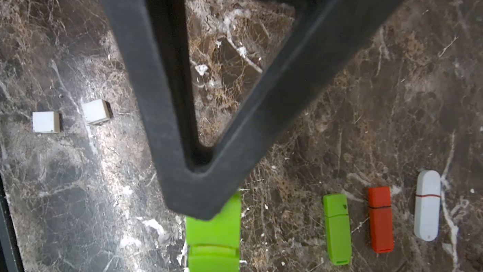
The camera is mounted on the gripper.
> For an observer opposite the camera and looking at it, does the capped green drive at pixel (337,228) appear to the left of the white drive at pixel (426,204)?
No
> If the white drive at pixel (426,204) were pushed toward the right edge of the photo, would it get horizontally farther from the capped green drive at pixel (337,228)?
Yes
